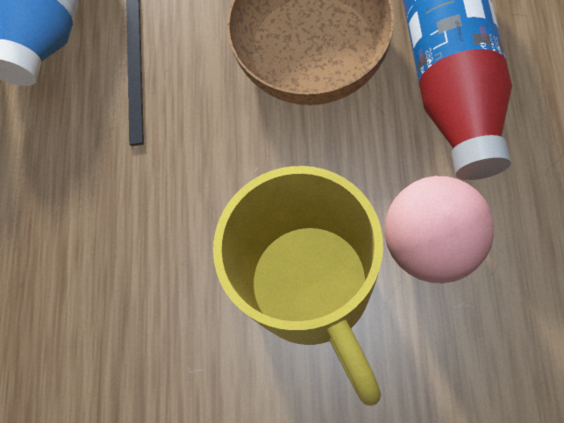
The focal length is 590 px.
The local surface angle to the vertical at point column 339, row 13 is 90 deg.
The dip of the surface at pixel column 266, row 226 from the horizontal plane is 88 deg.
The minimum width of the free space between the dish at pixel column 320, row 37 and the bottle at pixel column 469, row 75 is 8 millimeters.
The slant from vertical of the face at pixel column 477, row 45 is 80 deg.
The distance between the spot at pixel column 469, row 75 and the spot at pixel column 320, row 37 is 112 millimeters.
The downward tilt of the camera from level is 70 deg.
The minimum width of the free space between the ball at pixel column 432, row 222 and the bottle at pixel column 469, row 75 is 8 millimeters.
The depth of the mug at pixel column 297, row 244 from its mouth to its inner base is 76 millimeters.
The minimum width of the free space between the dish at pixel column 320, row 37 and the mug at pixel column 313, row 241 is 68 millimeters.
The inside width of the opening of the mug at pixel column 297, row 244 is 68 millimeters.
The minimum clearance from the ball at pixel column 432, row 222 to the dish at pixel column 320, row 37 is 70 millimeters.
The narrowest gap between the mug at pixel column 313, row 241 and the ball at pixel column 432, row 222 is 9 millimeters.
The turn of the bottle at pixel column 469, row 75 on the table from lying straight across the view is 84 deg.
